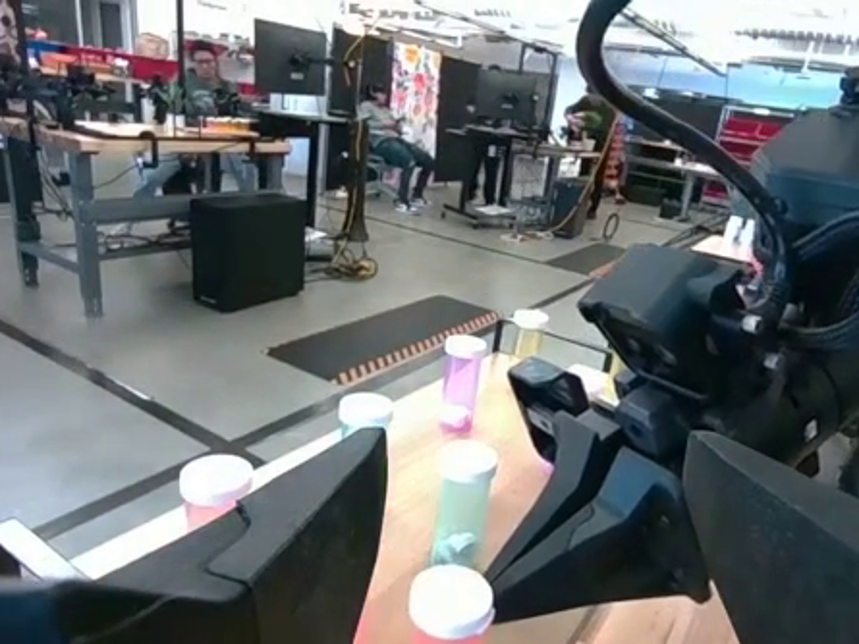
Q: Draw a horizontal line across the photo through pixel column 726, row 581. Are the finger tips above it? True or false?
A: True.
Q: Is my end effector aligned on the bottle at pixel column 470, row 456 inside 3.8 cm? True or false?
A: false
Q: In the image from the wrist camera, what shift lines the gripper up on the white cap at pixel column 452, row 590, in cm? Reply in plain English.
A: Adjust 2.3 cm left and 8.6 cm down.
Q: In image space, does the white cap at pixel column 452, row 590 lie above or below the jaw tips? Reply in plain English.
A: In the picture, the white cap at pixel column 452, row 590 is below the jaw tips.
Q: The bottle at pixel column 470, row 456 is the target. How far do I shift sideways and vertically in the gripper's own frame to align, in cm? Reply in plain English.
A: Move the gripper 2.1 cm left and 8.6 cm down.
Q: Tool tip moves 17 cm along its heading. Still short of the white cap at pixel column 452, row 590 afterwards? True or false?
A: false
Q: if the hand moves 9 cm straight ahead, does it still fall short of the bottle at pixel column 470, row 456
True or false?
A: true
